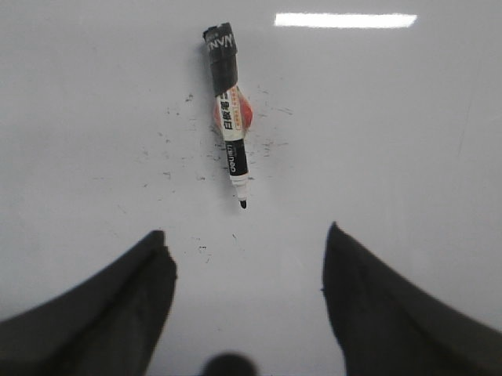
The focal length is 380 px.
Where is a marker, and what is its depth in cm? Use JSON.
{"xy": [218, 37], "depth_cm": 25.4}
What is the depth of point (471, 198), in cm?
33.0
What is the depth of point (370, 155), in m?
0.316
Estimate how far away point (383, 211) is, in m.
0.333
